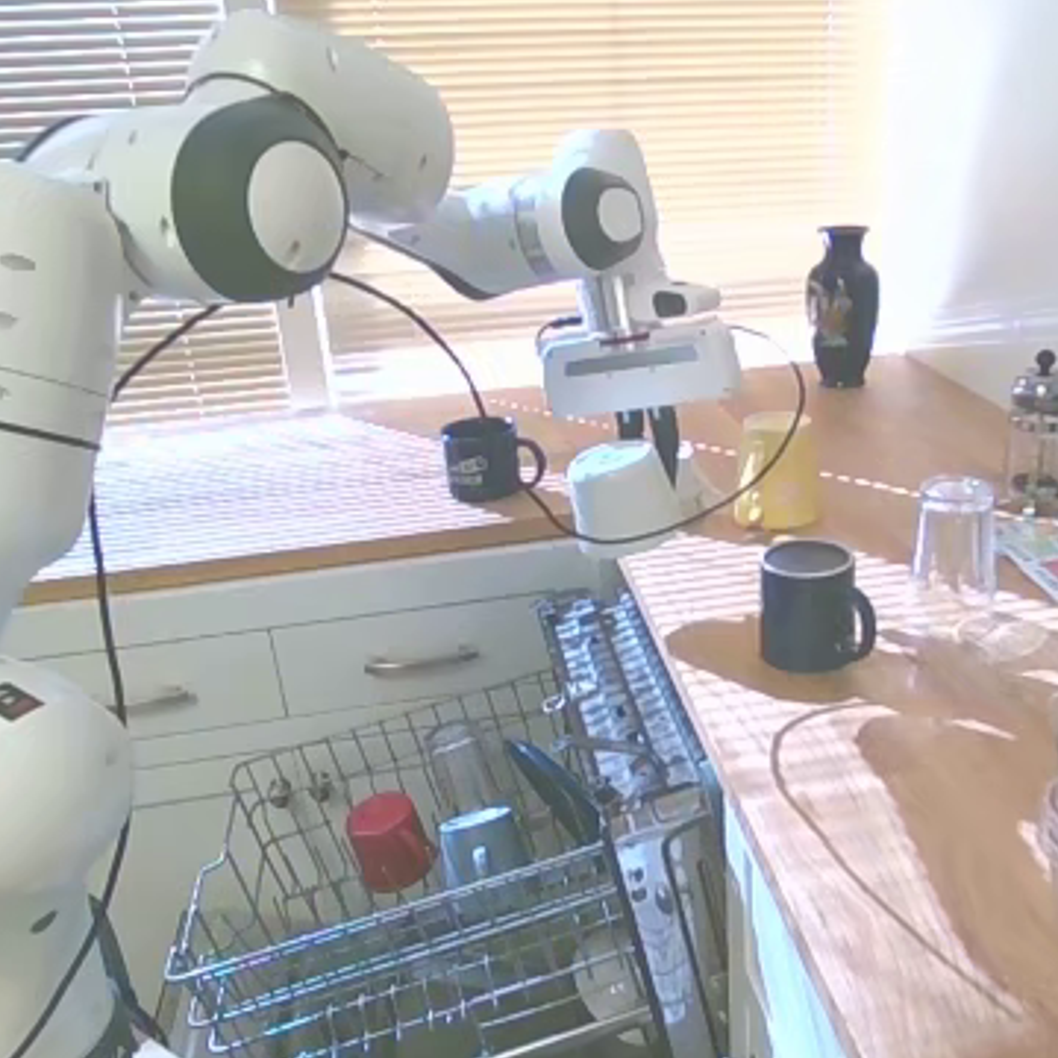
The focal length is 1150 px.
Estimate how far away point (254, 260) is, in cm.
60.8
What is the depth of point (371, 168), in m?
0.740
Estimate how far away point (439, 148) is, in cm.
77.7
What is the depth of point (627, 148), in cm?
102.9
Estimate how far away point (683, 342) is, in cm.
106.2
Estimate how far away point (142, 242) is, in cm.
61.9
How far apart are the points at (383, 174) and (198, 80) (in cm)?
12.1
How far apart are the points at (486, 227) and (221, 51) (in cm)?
32.8
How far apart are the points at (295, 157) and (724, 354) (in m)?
0.504
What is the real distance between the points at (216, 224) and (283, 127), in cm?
6.6
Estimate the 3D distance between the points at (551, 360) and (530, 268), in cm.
14.9
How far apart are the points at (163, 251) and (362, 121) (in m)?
0.168
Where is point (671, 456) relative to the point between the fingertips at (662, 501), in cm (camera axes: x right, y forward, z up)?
0.8, -1.8, 4.2
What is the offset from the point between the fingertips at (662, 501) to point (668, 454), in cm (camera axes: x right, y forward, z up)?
0.5, -2.5, 4.4
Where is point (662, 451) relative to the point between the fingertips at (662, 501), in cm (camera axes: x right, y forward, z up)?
0.0, -2.8, 4.7
